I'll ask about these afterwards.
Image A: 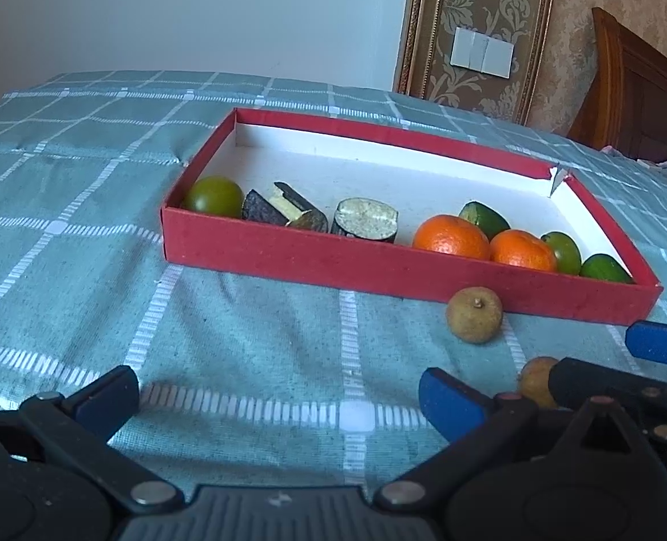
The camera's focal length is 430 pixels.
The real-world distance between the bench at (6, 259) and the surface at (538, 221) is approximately 392 mm.
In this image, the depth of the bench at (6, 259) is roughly 189 mm.
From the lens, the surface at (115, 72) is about 587 mm away.
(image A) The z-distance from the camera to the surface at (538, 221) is 337 mm.
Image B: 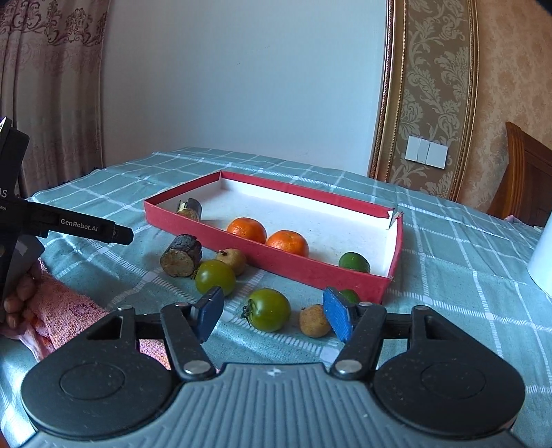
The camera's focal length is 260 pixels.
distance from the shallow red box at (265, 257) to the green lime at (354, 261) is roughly 87 mm
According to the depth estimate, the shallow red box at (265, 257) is 255 mm from the camera.
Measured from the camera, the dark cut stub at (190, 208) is 309 mm away.
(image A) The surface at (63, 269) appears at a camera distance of 193 mm.
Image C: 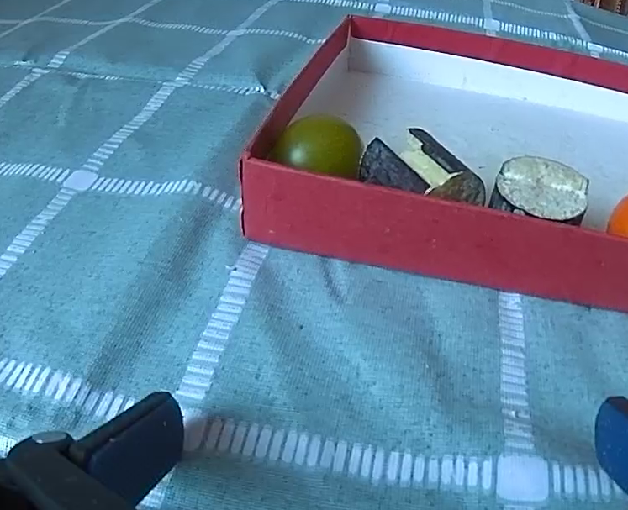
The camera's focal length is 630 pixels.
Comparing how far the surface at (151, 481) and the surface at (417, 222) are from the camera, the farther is the surface at (417, 222).
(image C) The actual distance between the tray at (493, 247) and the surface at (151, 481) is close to 130 mm.
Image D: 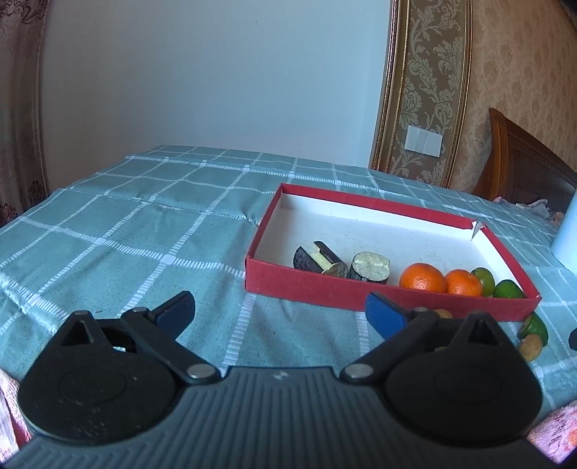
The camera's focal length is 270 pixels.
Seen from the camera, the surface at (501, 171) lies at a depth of 866 mm.
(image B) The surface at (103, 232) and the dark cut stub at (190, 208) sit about 131 mm from each other.
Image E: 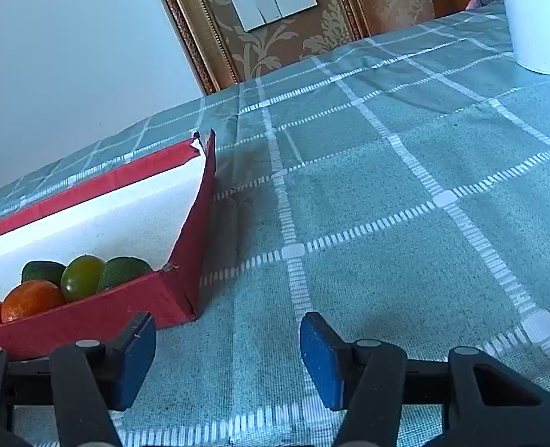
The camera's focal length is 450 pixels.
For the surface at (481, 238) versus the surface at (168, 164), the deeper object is the surface at (168, 164).
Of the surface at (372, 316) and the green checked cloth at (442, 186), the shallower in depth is the surface at (372, 316).
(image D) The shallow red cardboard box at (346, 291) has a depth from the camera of 195 mm.
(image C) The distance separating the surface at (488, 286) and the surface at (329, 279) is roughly 56 mm.
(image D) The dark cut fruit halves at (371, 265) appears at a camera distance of 214 mm.
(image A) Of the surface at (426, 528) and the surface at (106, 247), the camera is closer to the surface at (426, 528).
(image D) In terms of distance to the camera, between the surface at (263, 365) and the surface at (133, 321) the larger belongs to the surface at (263, 365).
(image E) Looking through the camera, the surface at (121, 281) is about 227 mm away.
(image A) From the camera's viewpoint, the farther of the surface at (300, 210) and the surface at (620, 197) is the surface at (620, 197).
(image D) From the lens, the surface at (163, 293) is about 199 mm away.
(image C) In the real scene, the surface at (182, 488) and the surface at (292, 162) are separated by 122 mm, point to point.
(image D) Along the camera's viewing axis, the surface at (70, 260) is 207 mm out.
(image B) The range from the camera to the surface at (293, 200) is 425 mm.
